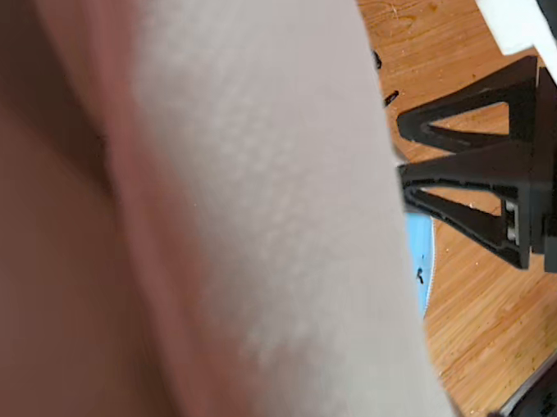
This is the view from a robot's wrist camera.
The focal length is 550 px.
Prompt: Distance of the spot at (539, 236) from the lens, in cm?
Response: roughly 24.1 centimetres

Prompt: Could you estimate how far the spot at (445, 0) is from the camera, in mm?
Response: roughly 508 millimetres

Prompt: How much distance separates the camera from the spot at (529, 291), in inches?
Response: roughly 21.6 inches

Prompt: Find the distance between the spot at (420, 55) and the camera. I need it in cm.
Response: roughly 49.6 centimetres

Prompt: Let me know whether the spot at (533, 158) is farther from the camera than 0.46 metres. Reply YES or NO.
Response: NO

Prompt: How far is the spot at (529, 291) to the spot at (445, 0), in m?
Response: roughly 0.299 metres

